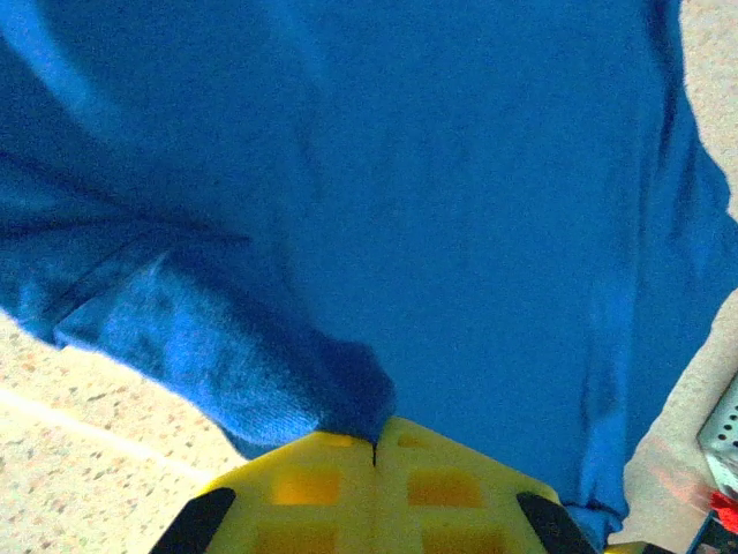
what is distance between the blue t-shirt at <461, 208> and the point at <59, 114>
Approximately 7.8 inches
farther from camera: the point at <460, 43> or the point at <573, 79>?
The point at <573, 79>
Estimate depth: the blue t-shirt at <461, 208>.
Approximately 10.4 inches
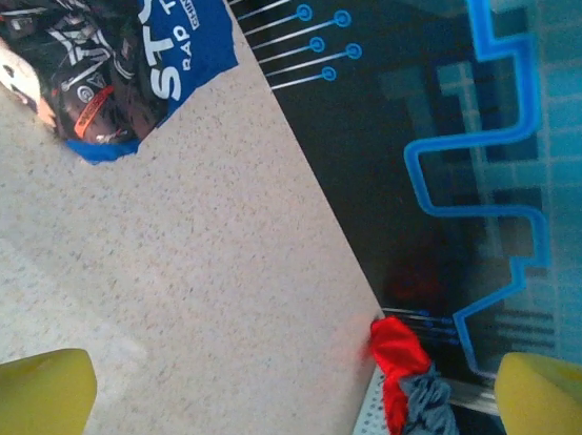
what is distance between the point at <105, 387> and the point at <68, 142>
Approximately 8.1 inches
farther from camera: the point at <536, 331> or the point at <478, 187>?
The point at <536, 331>
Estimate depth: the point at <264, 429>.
Approximately 20.3 inches
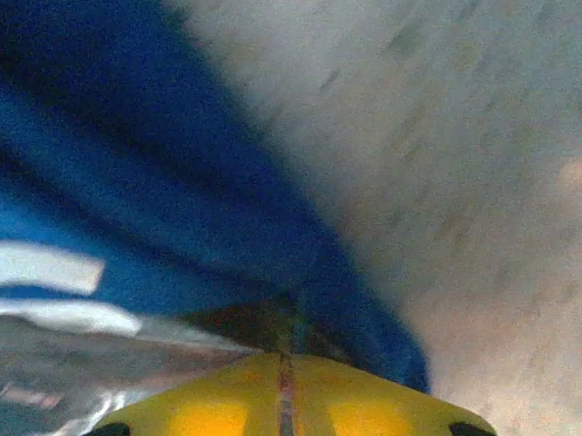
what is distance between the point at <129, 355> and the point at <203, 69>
Approximately 2.4 inches
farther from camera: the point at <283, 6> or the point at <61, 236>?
The point at <61, 236>
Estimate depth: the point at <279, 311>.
Approximately 3.7 inches
